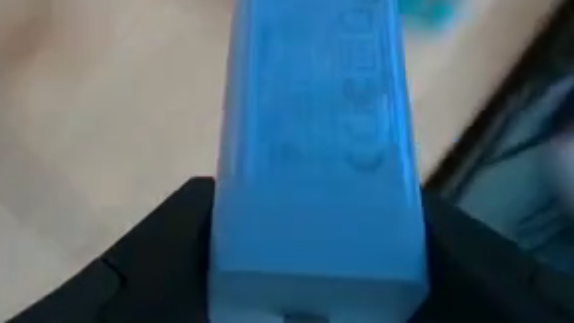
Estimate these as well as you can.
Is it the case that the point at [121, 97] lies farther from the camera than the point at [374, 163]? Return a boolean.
true
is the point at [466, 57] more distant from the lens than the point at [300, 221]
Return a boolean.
true
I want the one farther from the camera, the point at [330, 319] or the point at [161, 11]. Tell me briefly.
That would be the point at [161, 11].
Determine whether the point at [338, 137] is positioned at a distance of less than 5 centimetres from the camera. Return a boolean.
false
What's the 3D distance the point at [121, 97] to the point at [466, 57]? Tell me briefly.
About 20 centimetres.
